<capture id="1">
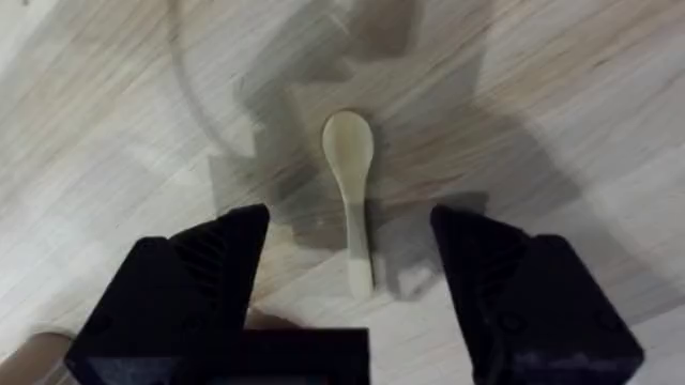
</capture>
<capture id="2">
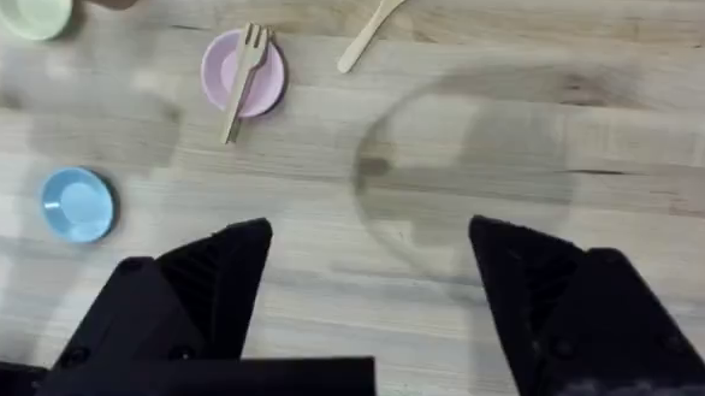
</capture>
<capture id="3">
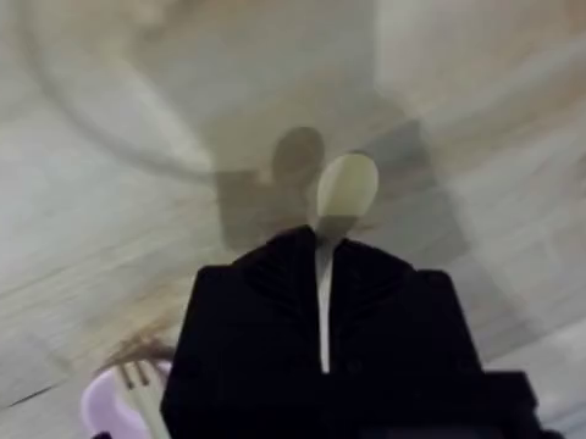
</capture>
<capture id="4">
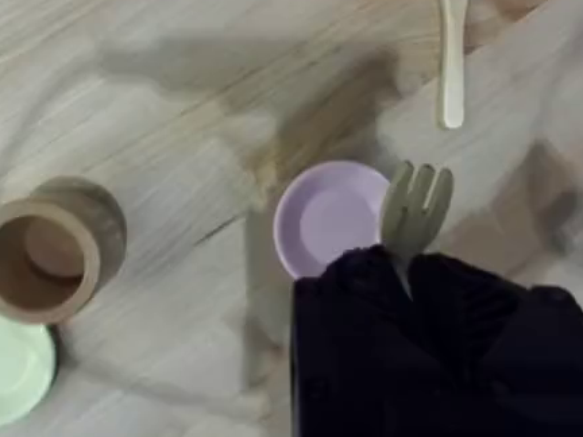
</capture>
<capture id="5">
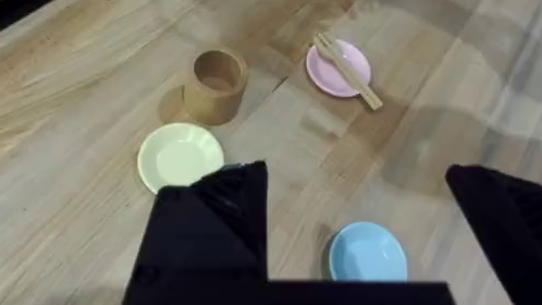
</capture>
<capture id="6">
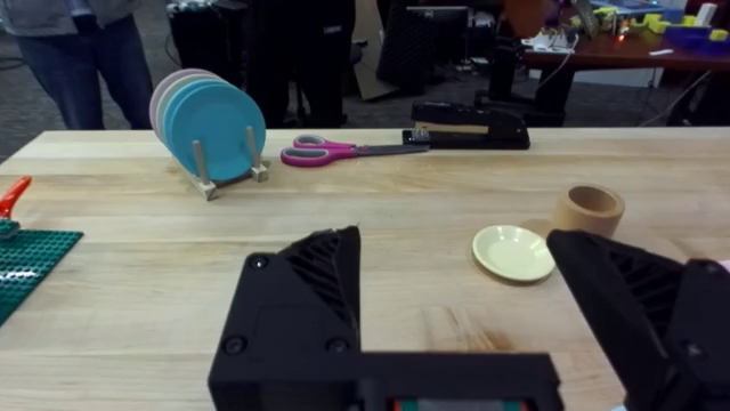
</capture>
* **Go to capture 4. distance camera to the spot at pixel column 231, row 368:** 300 millimetres
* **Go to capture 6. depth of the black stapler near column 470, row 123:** 588 millimetres
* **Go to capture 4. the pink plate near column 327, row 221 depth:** 293 millimetres
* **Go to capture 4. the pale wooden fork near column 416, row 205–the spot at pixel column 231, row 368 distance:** 168 millimetres
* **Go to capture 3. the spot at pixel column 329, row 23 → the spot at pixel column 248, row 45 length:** 38 millimetres
